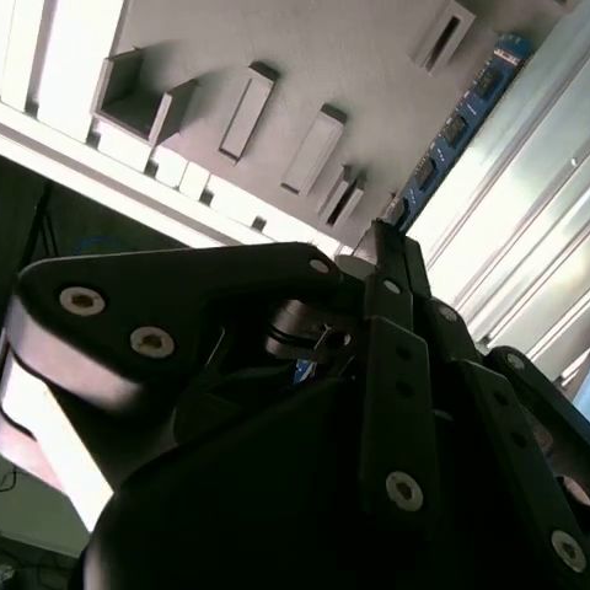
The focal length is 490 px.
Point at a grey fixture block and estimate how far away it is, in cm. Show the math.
Location: (436, 48)
Edge pixels: (429, 28), (457, 47)
Span in the image = √((457 − 429)² + (47 − 28)²) = 34 px
True span ≈ 1.7 cm
Distance from the camera = focal length × true span / span in the image = 490 × 1.7 / 34 = 24.5 cm
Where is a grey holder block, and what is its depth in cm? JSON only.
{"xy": [150, 116], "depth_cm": 28.8}
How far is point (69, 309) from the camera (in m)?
0.073
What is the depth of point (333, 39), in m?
0.274
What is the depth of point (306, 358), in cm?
11.2
